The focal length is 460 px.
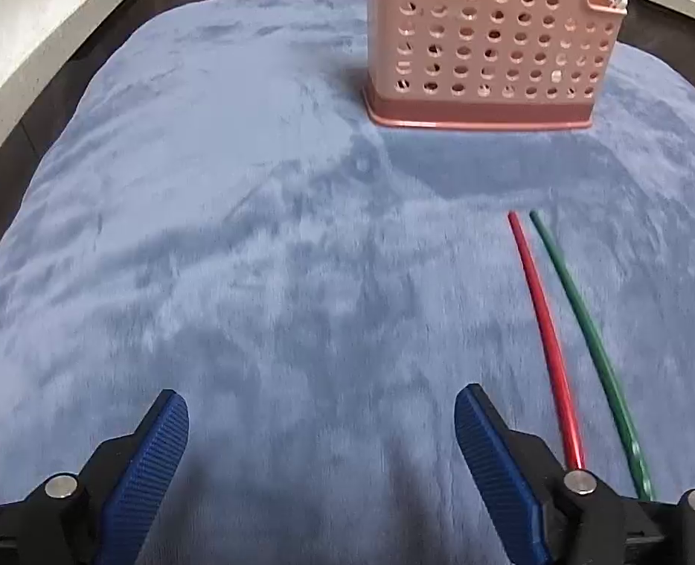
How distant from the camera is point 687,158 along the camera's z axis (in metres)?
0.302

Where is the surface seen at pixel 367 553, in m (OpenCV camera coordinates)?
(0.009, 0.103, 0.152)

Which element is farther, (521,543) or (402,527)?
(402,527)

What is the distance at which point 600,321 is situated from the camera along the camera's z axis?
215 mm

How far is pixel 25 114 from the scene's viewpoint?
0.311 metres

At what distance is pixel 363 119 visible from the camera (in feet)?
1.018

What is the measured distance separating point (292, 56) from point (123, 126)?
16.1cm

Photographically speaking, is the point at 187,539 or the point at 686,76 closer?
the point at 187,539

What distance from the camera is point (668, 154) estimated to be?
0.302 metres

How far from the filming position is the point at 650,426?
18.1 cm

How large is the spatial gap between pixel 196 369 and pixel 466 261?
14.4 cm

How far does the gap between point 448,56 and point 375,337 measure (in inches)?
7.37

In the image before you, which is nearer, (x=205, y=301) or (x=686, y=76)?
(x=205, y=301)

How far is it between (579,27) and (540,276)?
0.584 feet

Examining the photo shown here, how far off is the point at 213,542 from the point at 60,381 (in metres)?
0.101

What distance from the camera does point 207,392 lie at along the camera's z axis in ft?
0.602

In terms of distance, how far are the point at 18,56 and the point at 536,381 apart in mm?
457

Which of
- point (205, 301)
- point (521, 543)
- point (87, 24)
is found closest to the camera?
point (521, 543)

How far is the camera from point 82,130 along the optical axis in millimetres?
304

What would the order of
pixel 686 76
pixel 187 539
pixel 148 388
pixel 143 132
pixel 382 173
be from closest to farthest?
pixel 187 539
pixel 148 388
pixel 382 173
pixel 143 132
pixel 686 76

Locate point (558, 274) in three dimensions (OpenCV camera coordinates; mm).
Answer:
(116, -4, 232)

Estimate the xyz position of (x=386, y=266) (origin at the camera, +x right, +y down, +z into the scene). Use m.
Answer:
(0.020, -0.008, 0.231)

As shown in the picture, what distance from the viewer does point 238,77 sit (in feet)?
1.125
